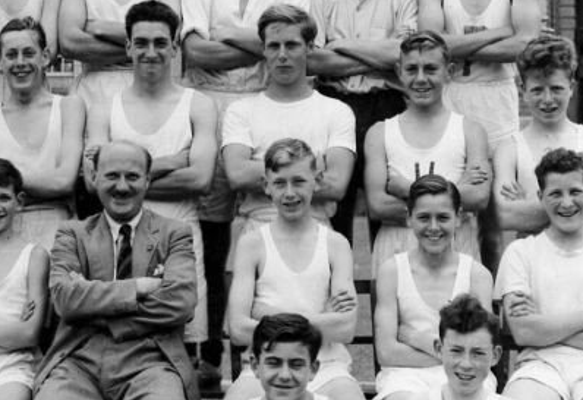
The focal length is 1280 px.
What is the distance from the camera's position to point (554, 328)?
17.4 feet

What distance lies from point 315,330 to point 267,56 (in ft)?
5.03

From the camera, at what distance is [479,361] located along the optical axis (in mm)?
4654

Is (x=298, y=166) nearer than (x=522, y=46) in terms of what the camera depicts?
Yes

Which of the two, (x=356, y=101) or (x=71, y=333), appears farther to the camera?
(x=356, y=101)

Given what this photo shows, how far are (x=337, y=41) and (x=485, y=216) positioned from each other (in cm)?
110

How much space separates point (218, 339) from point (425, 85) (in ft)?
5.43

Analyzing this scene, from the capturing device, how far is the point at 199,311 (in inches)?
233

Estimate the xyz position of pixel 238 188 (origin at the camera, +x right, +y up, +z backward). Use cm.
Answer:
(-24, 5, -579)

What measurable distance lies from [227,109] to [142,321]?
4.00 feet

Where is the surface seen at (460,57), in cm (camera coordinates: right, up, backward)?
(81, 68, -629)

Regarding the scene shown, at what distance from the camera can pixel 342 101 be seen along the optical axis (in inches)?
247

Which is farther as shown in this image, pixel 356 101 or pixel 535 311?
pixel 356 101

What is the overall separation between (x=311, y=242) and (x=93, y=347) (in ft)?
3.30

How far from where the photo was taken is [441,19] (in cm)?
633

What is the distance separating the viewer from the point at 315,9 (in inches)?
255

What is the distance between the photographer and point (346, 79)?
21.1ft

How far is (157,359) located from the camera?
5.23m

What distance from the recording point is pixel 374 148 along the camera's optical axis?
5.79 metres

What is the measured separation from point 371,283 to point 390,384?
2.34ft

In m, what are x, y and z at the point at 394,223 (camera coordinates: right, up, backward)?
(0.46, -0.11, -5.80)
